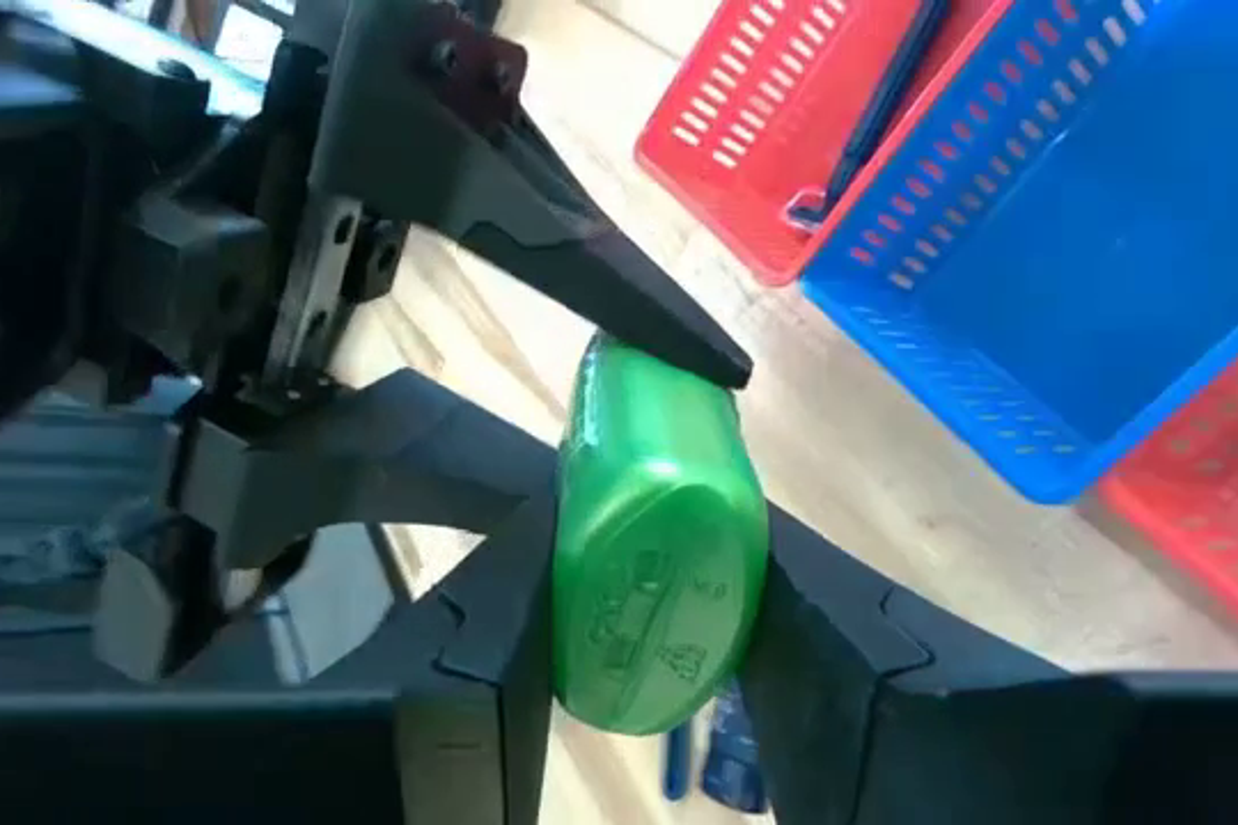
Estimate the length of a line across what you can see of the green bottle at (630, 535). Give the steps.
Real size: about 2.3 cm
Opposite edges: (557, 531), (766, 543)
Size in pixels = sqrt((766 - 557)^2 + (543 - 531)^2) = 209 px
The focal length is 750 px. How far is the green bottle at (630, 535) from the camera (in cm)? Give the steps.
Depth = focal length * real size / size in pixels = 750 * 2.3 / 209 = 8.3 cm
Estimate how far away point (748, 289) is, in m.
0.340
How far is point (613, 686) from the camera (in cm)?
8.5
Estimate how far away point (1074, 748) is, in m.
0.040
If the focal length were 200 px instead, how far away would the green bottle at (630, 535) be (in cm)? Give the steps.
Depth = focal length * real size / size in pixels = 200 * 2.3 / 209 = 2.2 cm
